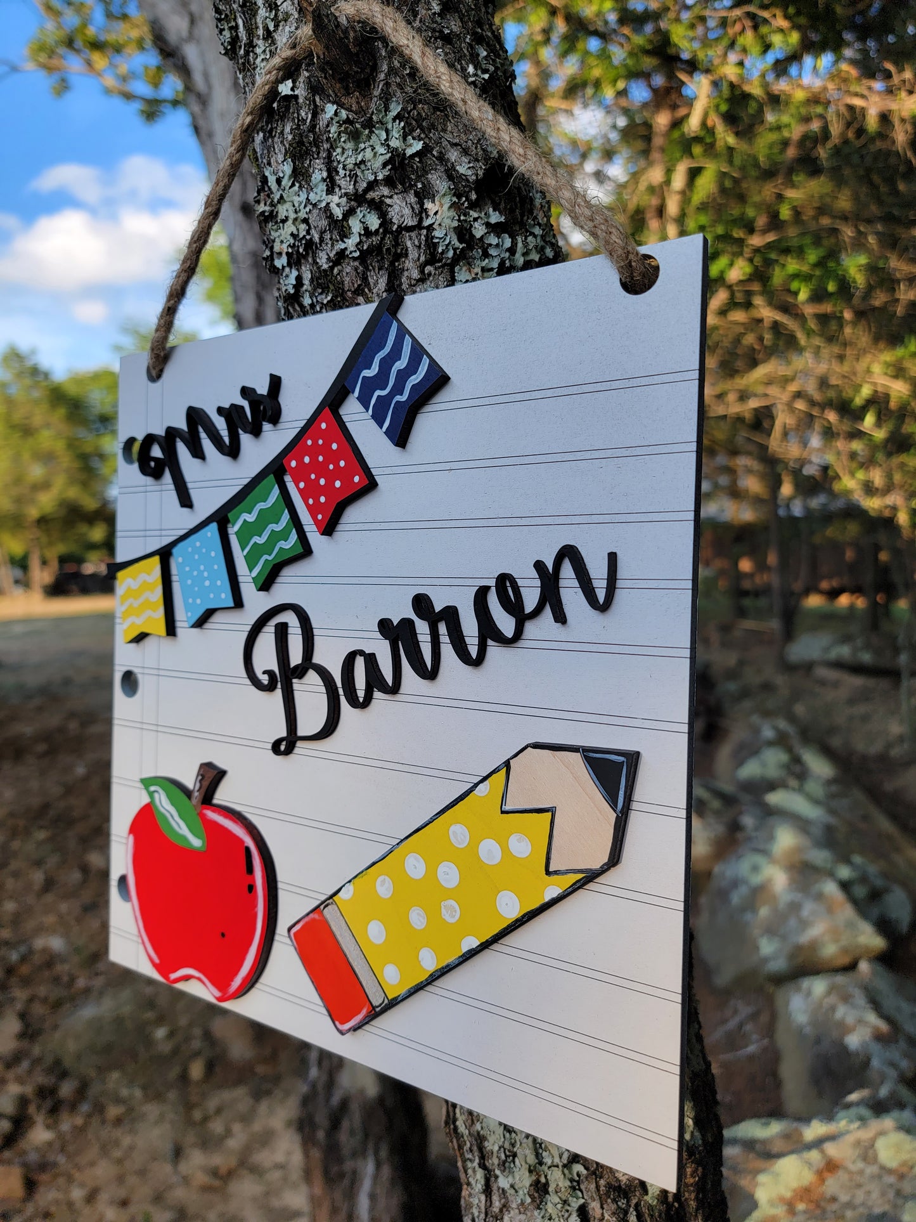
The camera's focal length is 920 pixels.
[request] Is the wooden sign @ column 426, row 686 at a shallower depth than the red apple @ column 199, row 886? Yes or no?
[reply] yes
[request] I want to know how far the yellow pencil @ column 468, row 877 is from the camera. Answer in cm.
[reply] 34.2 centimeters
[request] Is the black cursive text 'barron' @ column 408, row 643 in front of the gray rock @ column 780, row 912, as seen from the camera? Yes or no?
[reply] yes
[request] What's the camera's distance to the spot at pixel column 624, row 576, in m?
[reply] 0.308 meters
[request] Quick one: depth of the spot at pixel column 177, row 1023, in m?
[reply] 0.868 meters
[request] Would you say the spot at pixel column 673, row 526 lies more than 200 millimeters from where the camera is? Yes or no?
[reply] yes
